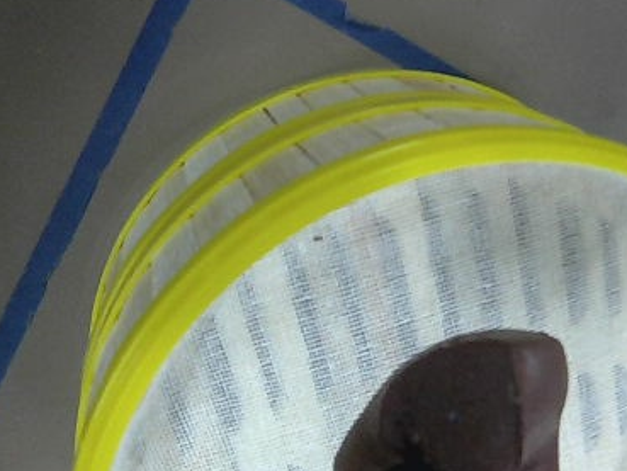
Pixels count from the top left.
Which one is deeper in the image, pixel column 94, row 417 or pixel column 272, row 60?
pixel column 272, row 60
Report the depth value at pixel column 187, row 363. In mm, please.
223
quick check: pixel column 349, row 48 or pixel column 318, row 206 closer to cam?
pixel column 318, row 206
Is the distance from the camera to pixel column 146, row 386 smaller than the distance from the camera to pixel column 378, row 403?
no
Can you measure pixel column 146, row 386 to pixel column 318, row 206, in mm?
58
